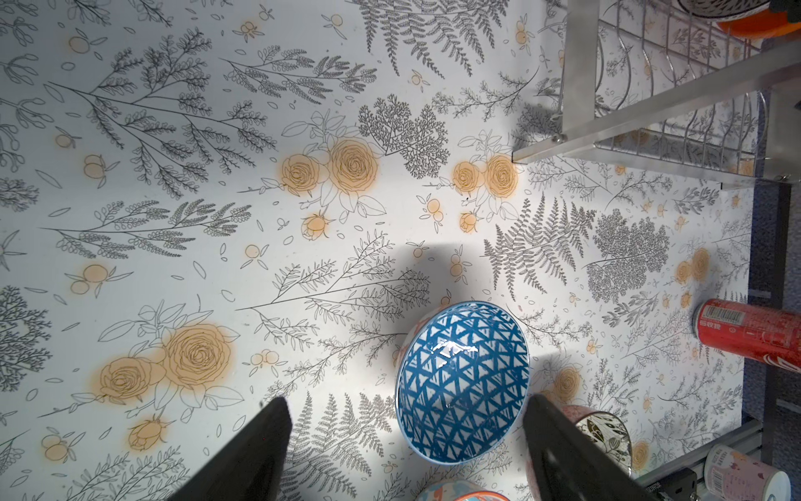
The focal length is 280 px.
Prompt: Measure how far the dish rack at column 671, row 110 sits above or below the gripper's centerline in the wrist view. No need to be exact. Say it as you would aloud.
Response: Eight centimetres up.

Prompt: With 6 centimetres more along my pointing direction, would I still be short of the round blue triangle-patterned bowl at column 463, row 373?
Response: Yep.

Prompt: Range to the dish rack? No need to be exact. Say it as you would aloud.
Response: Seventeen centimetres.

Prompt: If I wanted my jaws lined up with the round blue triangle-patterned bowl, how far would I slide sideways? No need to be exact. Say it as you would aloud.
Response: Five centimetres right.

Prompt: Left or right of the claw is the dish rack?
Response: Right.

